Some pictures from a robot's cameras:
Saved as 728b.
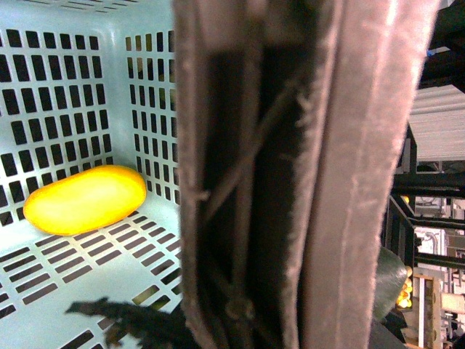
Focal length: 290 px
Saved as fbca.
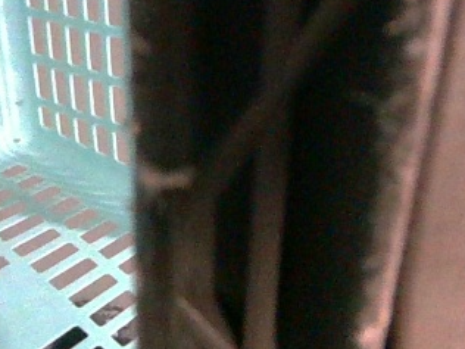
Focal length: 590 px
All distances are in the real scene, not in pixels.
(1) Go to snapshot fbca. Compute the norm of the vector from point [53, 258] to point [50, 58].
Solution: 0.110 metres.
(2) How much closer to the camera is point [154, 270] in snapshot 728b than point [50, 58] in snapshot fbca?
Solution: 0.068 metres.
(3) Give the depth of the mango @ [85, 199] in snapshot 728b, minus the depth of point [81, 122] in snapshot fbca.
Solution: -0.051 metres.
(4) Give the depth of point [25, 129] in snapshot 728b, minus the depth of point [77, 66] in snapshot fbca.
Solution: -0.051 metres.
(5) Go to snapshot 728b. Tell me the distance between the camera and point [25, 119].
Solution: 0.259 metres.
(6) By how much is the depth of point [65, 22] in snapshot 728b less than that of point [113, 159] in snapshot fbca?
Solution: 0.068 metres.
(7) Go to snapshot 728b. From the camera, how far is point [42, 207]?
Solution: 0.265 metres.
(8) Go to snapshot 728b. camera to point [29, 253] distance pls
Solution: 0.265 metres.
